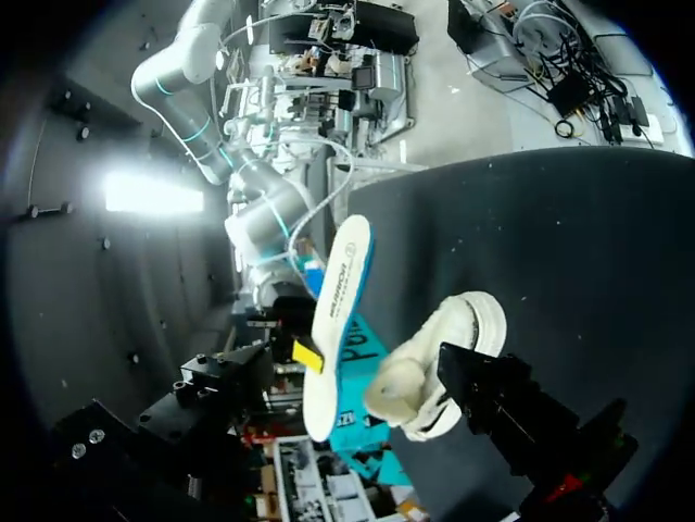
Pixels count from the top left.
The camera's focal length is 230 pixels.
From the lens, the shoe at pixel (431, 339) is about 25.2 centimetres away.
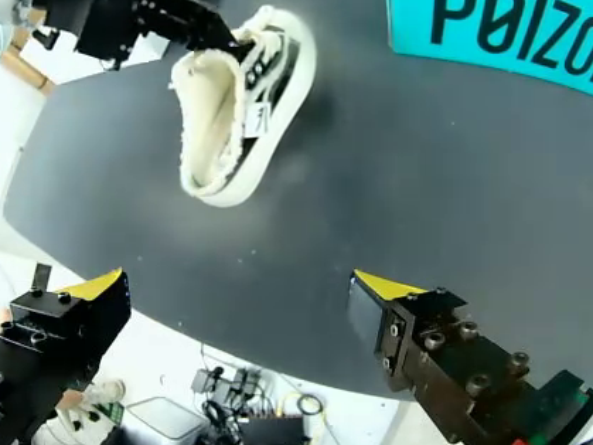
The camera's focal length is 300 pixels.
From the lens, the spot at (128, 43) is about 18.6 centimetres away.
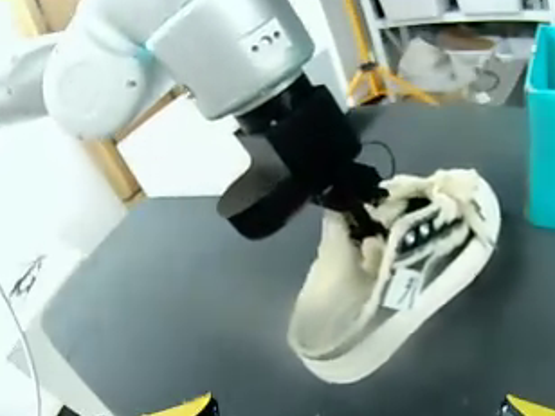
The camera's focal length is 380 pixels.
From the lens, the spot at (510, 265) is about 30.9 centimetres away.
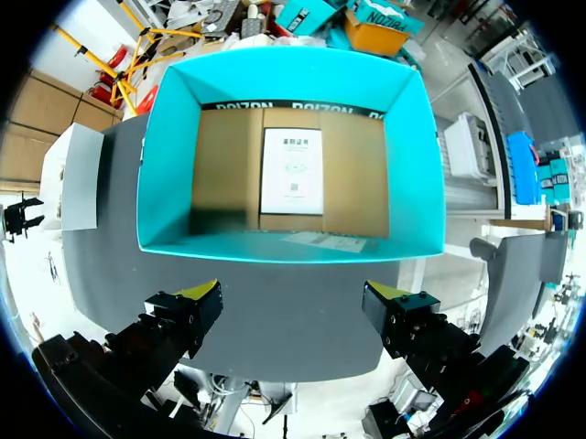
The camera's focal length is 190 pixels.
From the lens, the white label at pixel (293, 168) is about 34.6 centimetres away.
